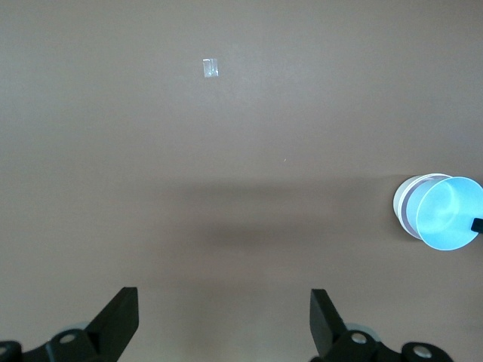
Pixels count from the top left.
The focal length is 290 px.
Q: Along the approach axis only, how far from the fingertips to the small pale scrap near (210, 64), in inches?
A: 14.4
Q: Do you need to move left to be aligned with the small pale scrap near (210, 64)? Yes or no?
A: yes
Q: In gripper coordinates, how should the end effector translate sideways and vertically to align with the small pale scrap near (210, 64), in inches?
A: 1.9 left and 9.4 up
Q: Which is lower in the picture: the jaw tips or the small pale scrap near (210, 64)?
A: the jaw tips
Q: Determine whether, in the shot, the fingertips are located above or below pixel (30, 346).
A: above
